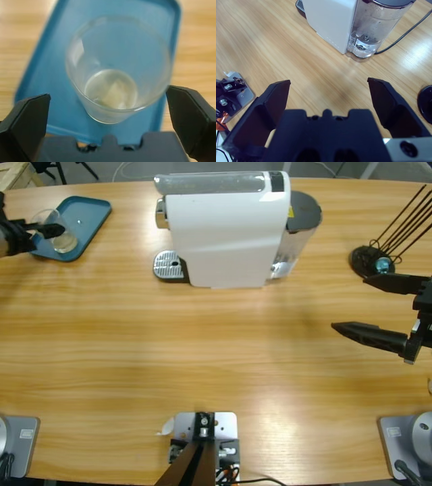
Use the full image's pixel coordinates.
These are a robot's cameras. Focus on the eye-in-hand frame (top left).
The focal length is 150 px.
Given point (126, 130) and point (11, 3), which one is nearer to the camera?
point (126, 130)

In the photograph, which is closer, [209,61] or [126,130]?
[126,130]

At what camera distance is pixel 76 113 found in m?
0.169

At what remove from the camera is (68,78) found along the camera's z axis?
18.5 centimetres

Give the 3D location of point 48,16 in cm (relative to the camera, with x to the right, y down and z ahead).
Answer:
(-8.2, -8.7, 21.8)

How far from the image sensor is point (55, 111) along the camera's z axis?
0.551 feet

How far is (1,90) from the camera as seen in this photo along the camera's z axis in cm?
17.2

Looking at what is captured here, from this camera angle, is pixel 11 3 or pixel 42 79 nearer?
pixel 42 79

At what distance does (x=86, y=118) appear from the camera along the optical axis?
0.550ft

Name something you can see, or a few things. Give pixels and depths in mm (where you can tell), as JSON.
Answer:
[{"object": "blue tray", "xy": [62, 41], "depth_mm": 204}, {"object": "tumbler", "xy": [118, 67]}]

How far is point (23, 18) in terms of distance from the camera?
213 mm

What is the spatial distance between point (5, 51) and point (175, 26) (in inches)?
9.02

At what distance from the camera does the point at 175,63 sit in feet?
0.686

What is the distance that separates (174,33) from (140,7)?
6.4 cm

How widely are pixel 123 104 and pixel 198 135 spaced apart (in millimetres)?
104

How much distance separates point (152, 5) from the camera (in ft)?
0.790

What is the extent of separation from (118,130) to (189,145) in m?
0.092

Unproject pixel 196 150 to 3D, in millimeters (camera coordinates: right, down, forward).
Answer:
(50, 39, 79)
